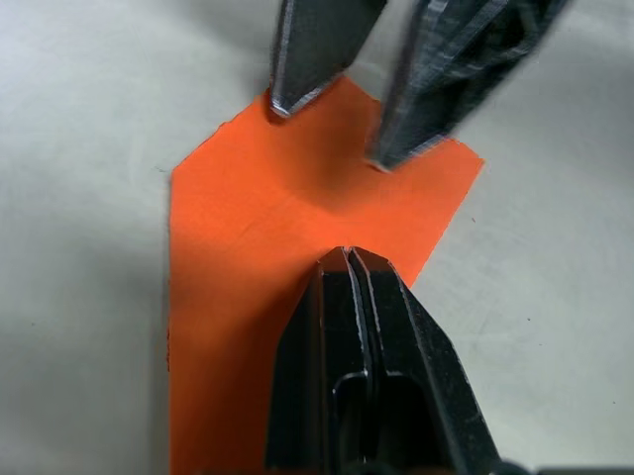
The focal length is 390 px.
Tell me the distance between the camera and the spot at pixel (290,105). Use a full sentence. -> The spot at pixel (290,105) lies at roughly 11.5 centimeters from the camera.
Give a pixel on the paper, and its distance along the optical axis in cm. -> (239,228), 9.9 centimeters
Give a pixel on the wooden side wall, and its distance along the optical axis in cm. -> I can't find the wooden side wall in this picture.
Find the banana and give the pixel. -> I can't find the banana in this picture.
